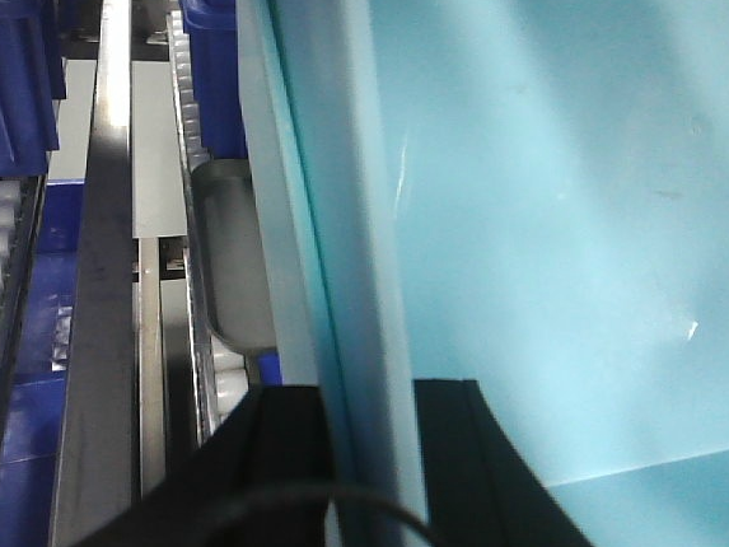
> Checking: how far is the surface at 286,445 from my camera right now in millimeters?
95
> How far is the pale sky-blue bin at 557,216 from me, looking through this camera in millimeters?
216
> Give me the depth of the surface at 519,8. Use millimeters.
207
